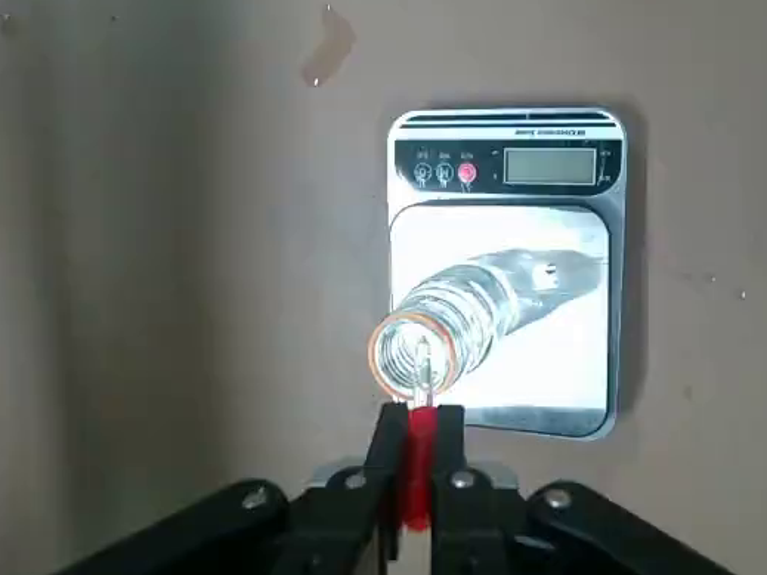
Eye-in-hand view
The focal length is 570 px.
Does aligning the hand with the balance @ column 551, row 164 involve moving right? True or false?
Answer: True.
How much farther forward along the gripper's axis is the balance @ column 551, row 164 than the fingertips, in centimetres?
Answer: Approximately 19.6 centimetres.
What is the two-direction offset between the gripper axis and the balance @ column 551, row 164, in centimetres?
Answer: Shift 6.4 centimetres to the right and 7.2 centimetres up.
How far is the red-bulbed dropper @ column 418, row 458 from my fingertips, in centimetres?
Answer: Close to 2.4 centimetres.
